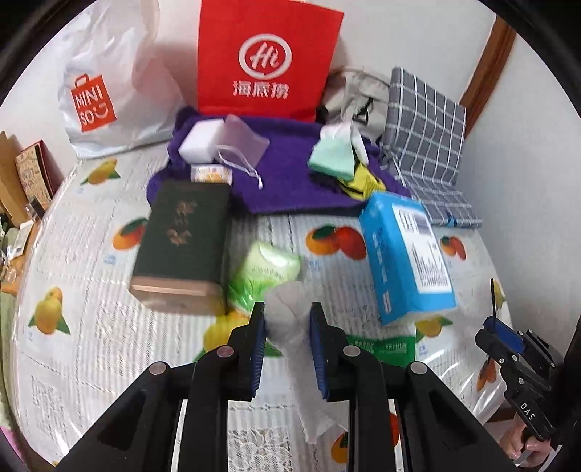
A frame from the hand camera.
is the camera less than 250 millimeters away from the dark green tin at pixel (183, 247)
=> yes
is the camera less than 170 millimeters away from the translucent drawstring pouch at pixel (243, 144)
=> no
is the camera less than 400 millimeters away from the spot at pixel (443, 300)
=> yes
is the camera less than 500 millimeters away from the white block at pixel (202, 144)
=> yes
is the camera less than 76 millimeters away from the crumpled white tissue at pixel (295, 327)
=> no
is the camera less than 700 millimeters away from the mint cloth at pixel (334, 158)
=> yes
